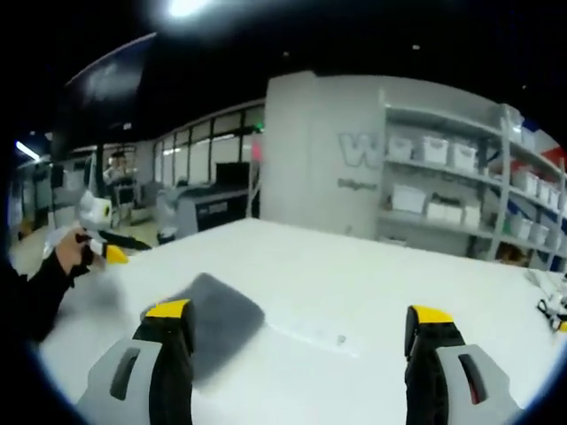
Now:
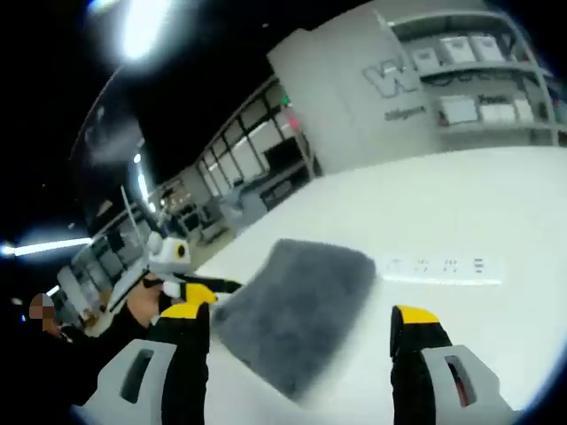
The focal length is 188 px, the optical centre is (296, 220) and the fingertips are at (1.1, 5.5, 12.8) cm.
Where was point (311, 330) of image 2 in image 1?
[212, 346]
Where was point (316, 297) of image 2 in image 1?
[219, 325]
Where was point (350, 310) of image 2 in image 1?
[238, 341]
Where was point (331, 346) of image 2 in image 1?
[221, 361]
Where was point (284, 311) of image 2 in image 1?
[197, 327]
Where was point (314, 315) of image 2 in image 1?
[215, 337]
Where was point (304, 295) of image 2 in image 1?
[212, 320]
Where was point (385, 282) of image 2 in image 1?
[269, 329]
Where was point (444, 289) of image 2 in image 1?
[311, 347]
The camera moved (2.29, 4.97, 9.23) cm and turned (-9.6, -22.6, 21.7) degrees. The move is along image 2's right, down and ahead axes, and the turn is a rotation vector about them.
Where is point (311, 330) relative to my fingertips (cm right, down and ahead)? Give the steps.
Same point in image 1: (212, 346)
Lens distortion: too large to triangulate
Depth ≈ 16.1 cm
Right of the camera ≈ 1.5 cm
Down from the camera ≈ 10.8 cm
Offset = (right, down, depth) - fingertips = (1.5, 10.8, 16.1) - (1.1, 5.5, 12.8) = (0.4, 5.3, 3.3) cm
If I closed now, would that point be between the fingertips? no
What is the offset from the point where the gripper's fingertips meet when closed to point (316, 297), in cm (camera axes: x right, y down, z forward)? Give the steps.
Same point in image 1: (219, 325)
Lens distortion: too large to triangulate
Depth ≈ 19.6 cm
Right of the camera ≈ 2.3 cm
Down from the camera ≈ 8.5 cm
Offset = (right, down, depth) - fingertips = (2.3, 8.5, 19.6) - (1.1, 5.5, 12.8) = (1.2, 3.0, 6.8) cm
If I closed now, would that point be between the fingertips? no
